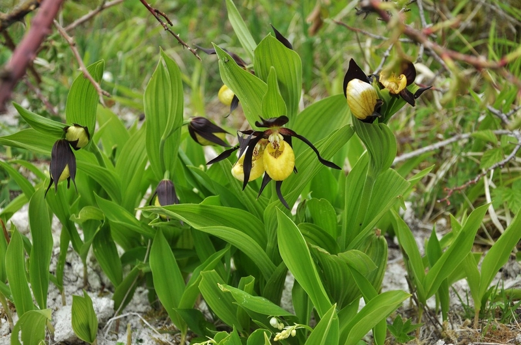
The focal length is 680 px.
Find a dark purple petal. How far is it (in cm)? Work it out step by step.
Position in the image: (353, 75)
Endpoints: (344, 95), (357, 65)
Size in the image = √((357 − 344)² + (95 − 65)²) = 33 px
Real size ≈ 2.5 cm
Depth = focal length × real size ÷ size in the image = 680 × 2.5 ÷ 33 = 51.5 cm
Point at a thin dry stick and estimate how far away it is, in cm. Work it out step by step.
Position in the image: (81, 62)
Endpoints: (55, 20), (105, 106)
Size in the image = √((105 − 55)² + (106 − 20)²) = 99 px
Real size ≈ 9.0 cm
Depth = focal length × real size ÷ size in the image = 680 × 9.0 ÷ 99 = 61.8 cm
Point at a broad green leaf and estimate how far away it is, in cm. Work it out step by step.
Position in the image: (163, 116)
Endpoints: (160, 178), (165, 56)
Size in the image = √((165 − 160)² + (178 − 56)²) = 122 px
Real size ≈ 11.3 cm
Depth = focal length × real size ÷ size in the image = 680 × 11.3 ÷ 122 = 63.0 cm
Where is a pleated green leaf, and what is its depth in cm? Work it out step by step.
Position in the image: (40, 247)
Endpoints: (39, 188), (40, 308)
Size in the image = √((40 − 39)² + (308 − 188)²) = 120 px
Real size ≈ 10.9 cm
Depth = focal length × real size ÷ size in the image = 680 × 10.9 ÷ 120 = 61.8 cm
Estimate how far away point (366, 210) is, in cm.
57.0
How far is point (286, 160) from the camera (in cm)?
51.8
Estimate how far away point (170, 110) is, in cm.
61.1
